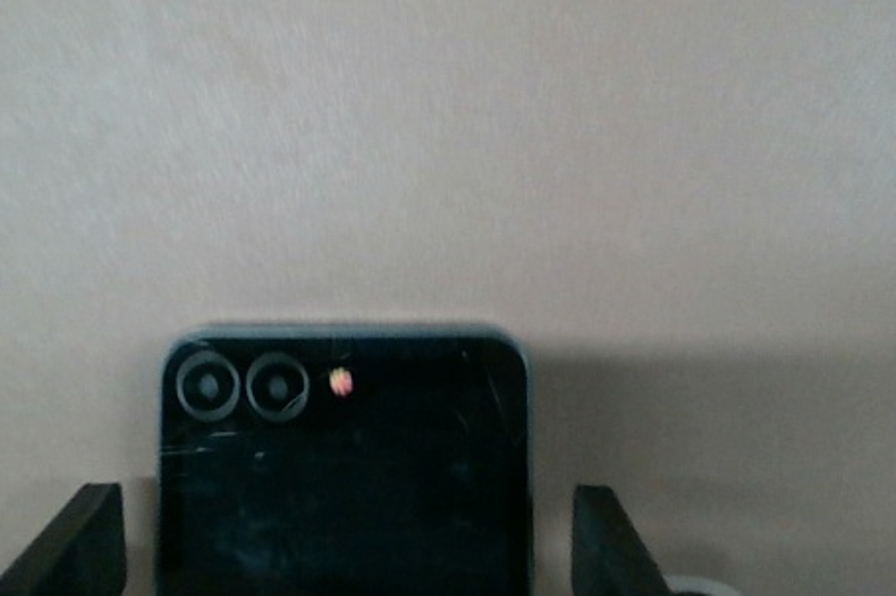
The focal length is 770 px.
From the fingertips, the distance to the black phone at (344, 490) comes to 0.017 m.
